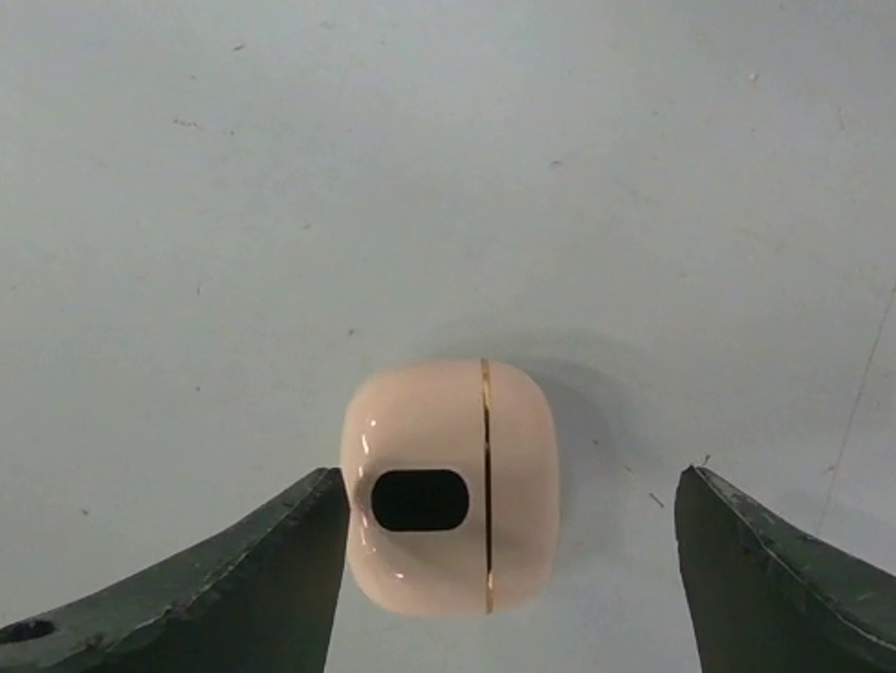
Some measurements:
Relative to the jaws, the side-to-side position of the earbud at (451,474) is 1.2 cm to the left.
